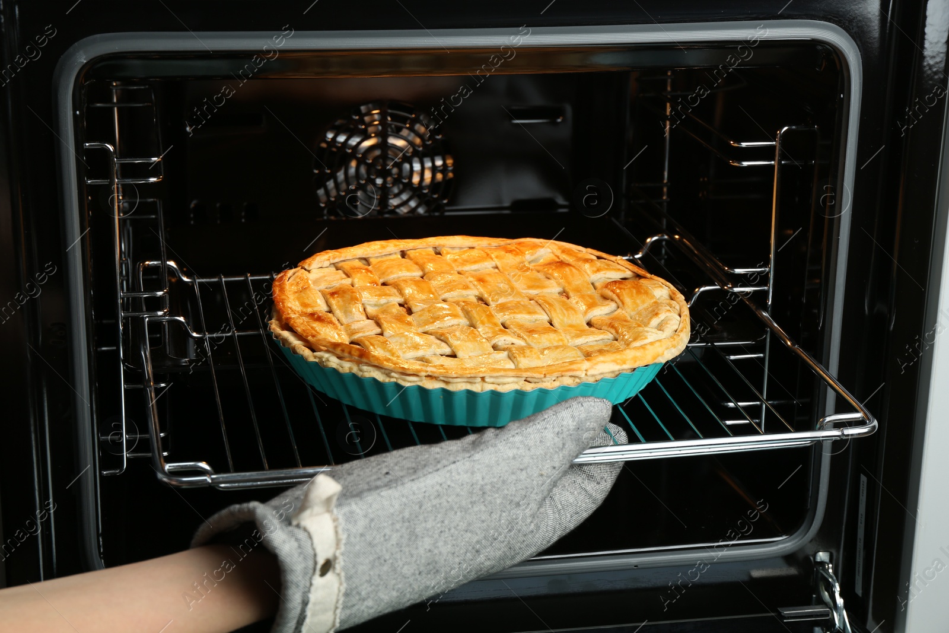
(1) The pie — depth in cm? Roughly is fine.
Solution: 108 cm
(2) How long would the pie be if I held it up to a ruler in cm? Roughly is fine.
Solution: 32 cm
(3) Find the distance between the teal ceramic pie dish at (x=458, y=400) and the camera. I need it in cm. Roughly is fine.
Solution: 101 cm
